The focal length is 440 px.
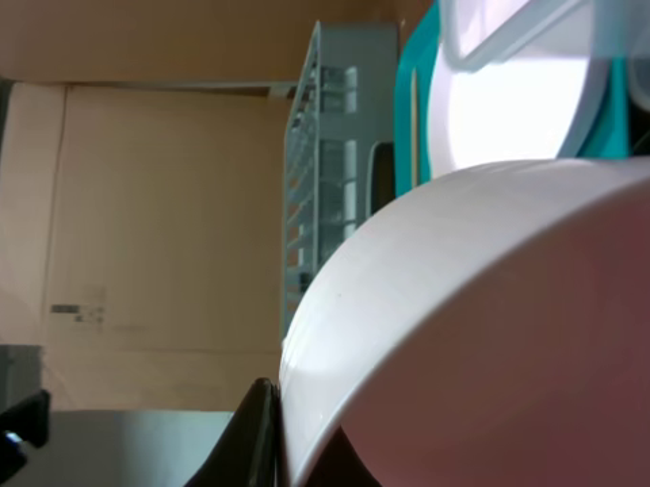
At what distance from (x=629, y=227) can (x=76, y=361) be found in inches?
45.65

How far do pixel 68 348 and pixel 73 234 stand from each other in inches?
10.92

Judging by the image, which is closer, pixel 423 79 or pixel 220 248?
pixel 423 79

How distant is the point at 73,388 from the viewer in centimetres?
100.1

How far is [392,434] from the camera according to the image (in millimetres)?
123

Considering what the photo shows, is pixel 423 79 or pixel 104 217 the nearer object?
pixel 423 79

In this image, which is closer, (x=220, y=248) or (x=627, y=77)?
(x=627, y=77)

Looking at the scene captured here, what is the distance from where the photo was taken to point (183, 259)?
1.065 metres

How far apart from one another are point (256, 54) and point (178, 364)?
2.401 feet

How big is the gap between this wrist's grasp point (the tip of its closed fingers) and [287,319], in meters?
0.917

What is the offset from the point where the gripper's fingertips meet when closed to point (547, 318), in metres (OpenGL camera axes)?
(0.069, 0.014, -0.030)

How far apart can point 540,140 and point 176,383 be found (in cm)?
99.1

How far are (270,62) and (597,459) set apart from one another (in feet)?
2.986

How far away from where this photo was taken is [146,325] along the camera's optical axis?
103.9cm

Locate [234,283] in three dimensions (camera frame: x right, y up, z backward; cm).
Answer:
(-22.6, -9.9, -108.0)

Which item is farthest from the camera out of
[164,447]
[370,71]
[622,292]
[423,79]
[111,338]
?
[164,447]

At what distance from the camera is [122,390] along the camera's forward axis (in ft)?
3.339

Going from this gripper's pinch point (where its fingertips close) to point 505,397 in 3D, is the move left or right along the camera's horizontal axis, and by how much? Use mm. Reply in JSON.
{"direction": "right", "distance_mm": 61}

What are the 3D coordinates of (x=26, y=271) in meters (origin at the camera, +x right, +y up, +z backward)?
(-0.730, -0.068, -1.003)

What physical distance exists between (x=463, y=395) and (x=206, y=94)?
3.698 feet

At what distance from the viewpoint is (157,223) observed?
106.3 cm

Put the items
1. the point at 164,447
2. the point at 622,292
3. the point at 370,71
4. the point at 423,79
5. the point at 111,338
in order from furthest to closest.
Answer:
the point at 164,447
the point at 111,338
the point at 370,71
the point at 423,79
the point at 622,292

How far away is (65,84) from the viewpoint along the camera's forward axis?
3.422 feet

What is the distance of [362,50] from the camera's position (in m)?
0.565

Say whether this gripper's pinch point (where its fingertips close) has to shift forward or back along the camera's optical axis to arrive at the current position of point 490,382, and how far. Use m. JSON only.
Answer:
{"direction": "forward", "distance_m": 0.035}

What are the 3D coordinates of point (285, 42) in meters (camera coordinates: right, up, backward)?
(-0.075, 0.373, -0.807)

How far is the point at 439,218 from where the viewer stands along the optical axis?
0.075 m
